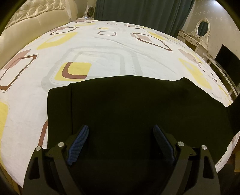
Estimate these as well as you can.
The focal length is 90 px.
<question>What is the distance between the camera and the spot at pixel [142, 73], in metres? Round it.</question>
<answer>0.21 metres</answer>
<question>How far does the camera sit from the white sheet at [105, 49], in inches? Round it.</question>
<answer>10 inches</answer>
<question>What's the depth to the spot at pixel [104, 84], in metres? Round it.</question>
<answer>0.13 metres</answer>
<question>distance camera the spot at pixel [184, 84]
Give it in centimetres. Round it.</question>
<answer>19 centimetres</answer>
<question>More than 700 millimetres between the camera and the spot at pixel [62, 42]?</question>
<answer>no</answer>
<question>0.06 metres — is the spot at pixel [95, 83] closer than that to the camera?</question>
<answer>no</answer>
